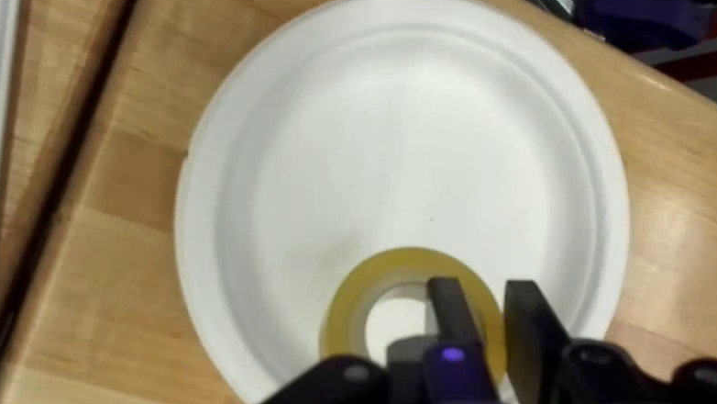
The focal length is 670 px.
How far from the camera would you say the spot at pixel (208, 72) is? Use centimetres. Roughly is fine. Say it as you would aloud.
Twenty-two centimetres.
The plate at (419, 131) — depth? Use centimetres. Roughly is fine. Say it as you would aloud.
Twenty-three centimetres.
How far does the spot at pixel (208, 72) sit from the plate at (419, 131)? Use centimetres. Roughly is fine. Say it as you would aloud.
Seven centimetres.
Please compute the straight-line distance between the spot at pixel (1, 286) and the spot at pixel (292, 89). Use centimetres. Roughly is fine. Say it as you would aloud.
Eleven centimetres.
